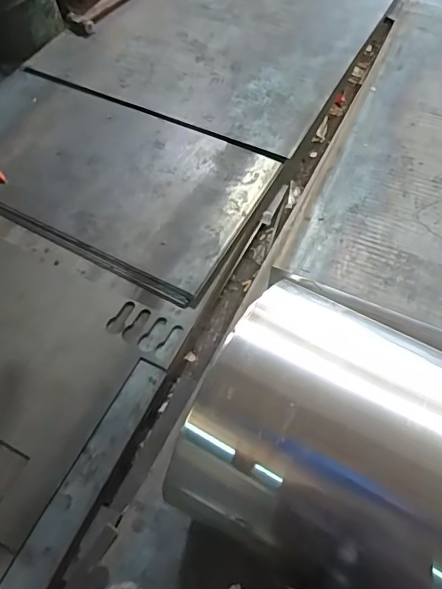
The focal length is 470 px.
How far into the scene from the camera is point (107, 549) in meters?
1.353

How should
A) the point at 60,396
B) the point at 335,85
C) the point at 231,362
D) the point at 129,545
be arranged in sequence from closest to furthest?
the point at 231,362, the point at 129,545, the point at 60,396, the point at 335,85

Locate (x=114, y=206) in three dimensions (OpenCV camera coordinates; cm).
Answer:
(-39.0, -33.4, 175.4)

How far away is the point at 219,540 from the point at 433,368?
0.755 metres

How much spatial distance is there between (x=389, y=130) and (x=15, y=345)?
63.48 inches

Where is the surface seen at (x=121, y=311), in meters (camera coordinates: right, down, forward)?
(-0.318, 0.043, 1.600)

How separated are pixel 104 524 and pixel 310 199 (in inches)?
48.35

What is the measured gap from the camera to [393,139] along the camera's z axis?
71.78 inches

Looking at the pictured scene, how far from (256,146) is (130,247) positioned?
0.620 metres

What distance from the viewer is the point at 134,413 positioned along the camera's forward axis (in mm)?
1456

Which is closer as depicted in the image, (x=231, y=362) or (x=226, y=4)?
(x=231, y=362)

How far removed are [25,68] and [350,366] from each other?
1.988m

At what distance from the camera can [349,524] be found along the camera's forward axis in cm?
93.3

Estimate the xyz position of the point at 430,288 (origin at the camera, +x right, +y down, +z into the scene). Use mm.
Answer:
(712, -24, 1550)

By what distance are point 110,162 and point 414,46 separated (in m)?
1.496

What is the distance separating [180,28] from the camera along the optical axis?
2.077 metres

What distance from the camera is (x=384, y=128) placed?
1.850m

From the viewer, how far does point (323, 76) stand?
6.228ft

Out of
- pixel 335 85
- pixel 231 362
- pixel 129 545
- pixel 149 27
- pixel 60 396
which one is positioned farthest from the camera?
pixel 149 27

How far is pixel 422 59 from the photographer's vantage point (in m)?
1.970

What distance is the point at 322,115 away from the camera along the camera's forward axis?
1.865 metres

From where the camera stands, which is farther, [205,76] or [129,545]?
[205,76]

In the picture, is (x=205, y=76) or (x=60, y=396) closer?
(x=60, y=396)
